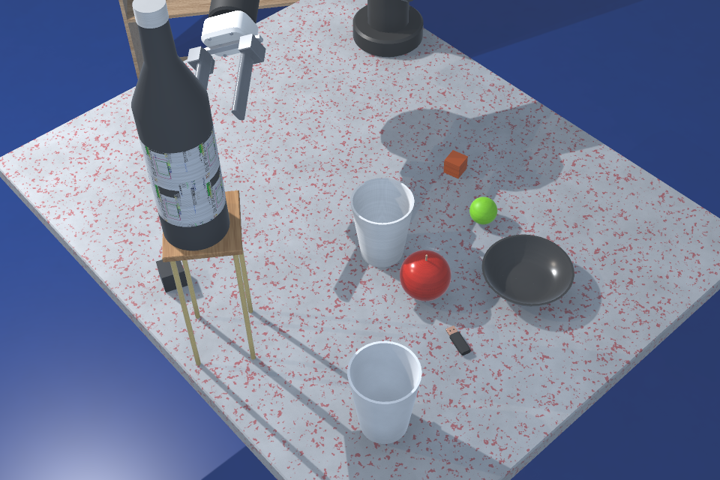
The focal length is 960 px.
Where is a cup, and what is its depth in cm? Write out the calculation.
Location: (382, 208)
Opposite edges: (368, 263), (387, 179)
Apparent size = sqrt((387 - 368)^2 + (263 - 179)^2) = 86 px
Real size: about 12.0 cm
Depth = focal length * real size / apparent size = 960 * 12.0 / 86 = 134.0 cm
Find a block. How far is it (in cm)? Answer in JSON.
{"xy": [168, 275], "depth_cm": 129.5}
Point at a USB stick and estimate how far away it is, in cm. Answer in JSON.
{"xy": [458, 340], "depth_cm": 124.7}
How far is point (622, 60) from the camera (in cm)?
262.4
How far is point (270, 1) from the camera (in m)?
2.31
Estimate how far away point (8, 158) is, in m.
1.49
